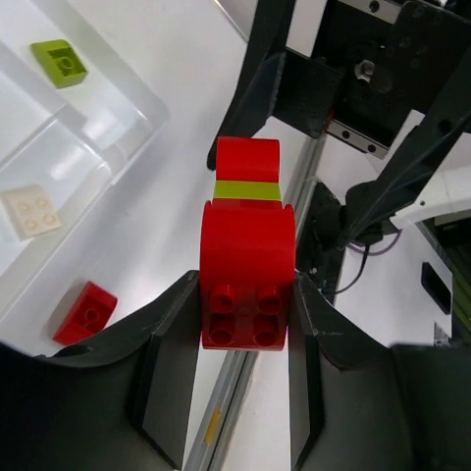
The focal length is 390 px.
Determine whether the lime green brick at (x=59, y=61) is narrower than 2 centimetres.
no
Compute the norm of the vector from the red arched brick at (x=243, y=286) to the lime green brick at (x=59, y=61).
Close to 38.4 centimetres.
